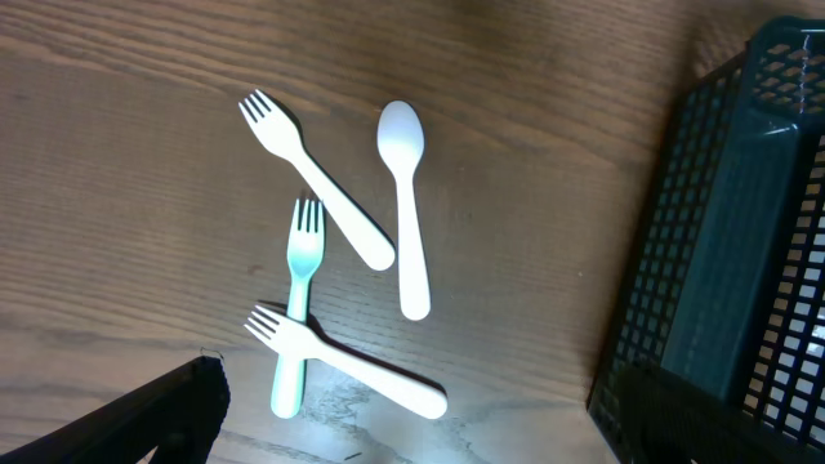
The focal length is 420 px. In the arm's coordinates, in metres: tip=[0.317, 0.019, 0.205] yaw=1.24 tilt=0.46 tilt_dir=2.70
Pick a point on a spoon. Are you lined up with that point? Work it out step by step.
Spoon: at (400, 124)
Spot straight below the gripper: (397, 278)
Offset right in the image ≈ 0.001 m
Offset up in the image ≈ 0.114 m
Image right, in the arm's axes = (cos(yaw), sin(yaw)) = (cos(1.24), sin(1.24)) = (0.325, 0.946)
Image up, in the arm's axes = (-sin(yaw), cos(yaw)) = (-0.946, 0.325)
Move = offset right × image right + offset up × image up = 0.001 × (0.325, 0.946) + 0.114 × (-0.946, 0.325) = (-0.108, 0.038) m
New position = tip + move = (0.317, 0.019) + (-0.108, 0.038) = (0.209, 0.057) m
Distance to move = √((-0.108)² + 0.038²) = 0.114 m
Lined up (within 0.02 m)? 0.114 ≥ 0.02, so no
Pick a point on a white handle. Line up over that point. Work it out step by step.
White handle: at (370, 244)
Spot straight below the gripper: (397, 278)
Offset right in the image ≈ -0.020 m
Offset up in the image ≈ 0.026 m
Image right, in the arm's axes = (cos(yaw), sin(yaw)) = (cos(1.24), sin(1.24)) = (0.325, 0.946)
Image up, in the arm's axes = (-sin(yaw), cos(yaw)) = (-0.946, 0.325)
Move = offset right × image right + offset up × image up = -0.020 × (0.325, 0.946) + 0.026 × (-0.946, 0.325) = (-0.031, -0.010) m
New position = tip + move = (0.317, 0.019) + (-0.031, -0.010) = (0.286, 0.009) m
Distance to move = √((-0.031)² + (-0.010)²) = 0.033 m
Lined up already (within 0.02 m)? 0.033 ≥ 0.02, so no
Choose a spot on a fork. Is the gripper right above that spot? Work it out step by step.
Fork: at (276, 133)
Spot straight below the gripper: (397, 278)
Offset right in the image ≈ -0.088 m
Offset up in the image ≈ 0.105 m
Image right, in the arm's axes = (cos(yaw), sin(yaw)) = (cos(1.24), sin(1.24)) = (0.325, 0.946)
Image up, in the arm's axes = (-sin(yaw), cos(yaw)) = (-0.946, 0.325)
Move = offset right × image right + offset up × image up = -0.088 × (0.325, 0.946) + 0.105 × (-0.946, 0.325) = (-0.128, -0.049) m
New position = tip + move = (0.317, 0.019) + (-0.128, -0.049) = (0.189, -0.030) m
Distance to move = √((-0.128)² + (-0.049)²) = 0.137 m
Lined up (within 0.02 m)? 0.137 ≥ 0.02, so no
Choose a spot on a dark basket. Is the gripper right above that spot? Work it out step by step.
Dark basket: at (719, 315)
Spot straight below the gripper: (397, 278)
Offset right in the image ≈ 0.248 m
Offset up in the image ≈ -0.027 m
Image right, in the arm's axes = (cos(yaw), sin(yaw)) = (cos(1.24), sin(1.24)) = (0.325, 0.946)
Image up, in the arm's axes = (-sin(yaw), cos(yaw)) = (-0.946, 0.325)
Move = offset right × image right + offset up × image up = 0.248 × (0.325, 0.946) + (-0.027) × (-0.946, 0.325) = (0.106, 0.226) m
New position = tip + move = (0.317, 0.019) + (0.106, 0.226) = (0.423, 0.245) m
Distance to move = √(0.106² + 0.226²) = 0.250 m
Lined up (within 0.02 m)? 0.250 ≥ 0.02, so no
